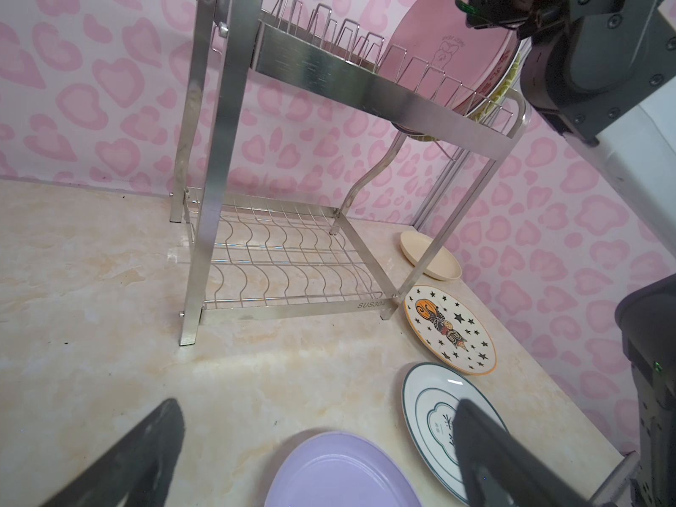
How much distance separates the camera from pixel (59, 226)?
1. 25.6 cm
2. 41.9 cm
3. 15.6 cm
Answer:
2. 41.9 cm
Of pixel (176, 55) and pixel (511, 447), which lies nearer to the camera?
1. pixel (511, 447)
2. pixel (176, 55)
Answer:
1. pixel (511, 447)
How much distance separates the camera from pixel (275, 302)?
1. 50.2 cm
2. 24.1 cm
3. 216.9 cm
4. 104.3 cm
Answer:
1. 50.2 cm
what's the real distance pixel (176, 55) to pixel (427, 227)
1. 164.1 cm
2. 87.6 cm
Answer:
2. 87.6 cm
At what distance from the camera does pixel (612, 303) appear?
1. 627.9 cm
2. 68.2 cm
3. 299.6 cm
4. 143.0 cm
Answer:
2. 68.2 cm
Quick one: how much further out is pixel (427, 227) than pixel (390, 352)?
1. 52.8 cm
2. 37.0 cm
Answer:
1. 52.8 cm
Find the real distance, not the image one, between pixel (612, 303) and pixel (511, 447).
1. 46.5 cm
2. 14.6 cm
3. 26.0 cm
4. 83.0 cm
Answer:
4. 83.0 cm
